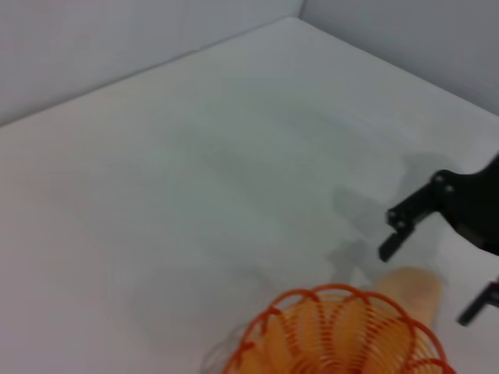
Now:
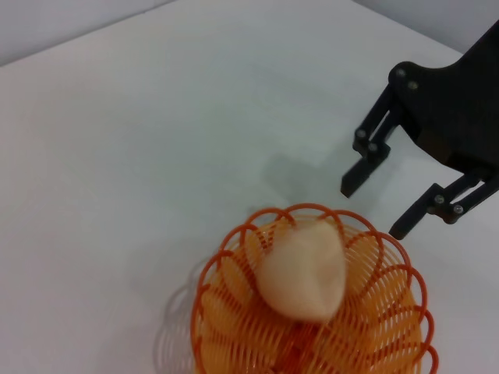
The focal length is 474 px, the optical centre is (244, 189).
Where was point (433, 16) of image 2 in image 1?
[450, 70]
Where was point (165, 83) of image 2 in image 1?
[181, 140]
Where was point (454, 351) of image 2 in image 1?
out of view
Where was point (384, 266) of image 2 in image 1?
[415, 358]
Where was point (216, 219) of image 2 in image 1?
[232, 294]
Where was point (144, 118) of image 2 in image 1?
[159, 179]
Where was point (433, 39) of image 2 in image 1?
[449, 92]
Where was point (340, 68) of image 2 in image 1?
[358, 124]
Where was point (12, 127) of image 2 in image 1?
[21, 189]
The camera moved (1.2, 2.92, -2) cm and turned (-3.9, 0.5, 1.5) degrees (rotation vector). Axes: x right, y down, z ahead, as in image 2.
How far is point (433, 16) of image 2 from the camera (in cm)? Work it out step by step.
Match in image 1: (450, 70)
Lens distortion: small
Corrected for the turn = (450, 70) rotated by (3.9, -0.5, -1.5) degrees = (446, 30)
Shift in y = 30 − 16 = 14 px
Pixels from centre = 30 − 189 = -159 px
Depth = (focal length × move down − pixels from centre × move ahead) / shift = (474 × 2.92 − (-159) × (-2)) / 14 = (1384.08 − 318) / 14 = 1066.08 / 14 = 76.1 cm
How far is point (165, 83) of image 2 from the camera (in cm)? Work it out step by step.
Match in image 1: (181, 140)
Lens distortion: small
Corrected for the turn = (181, 140) rotated by (3.9, -0.5, -1.5) degrees = (174, 109)
Shift in y = 109 − 83 = 26 px
Pixels from centre = 109 − 189 = -80 px
Depth = (focal length × move down − pixels from centre × move ahead) / shift = (474 × 2.92 − (-80) × (-2)) / 26 = (1384.08 − 160) / 26 = 1224.08 / 26 = 47.1 cm
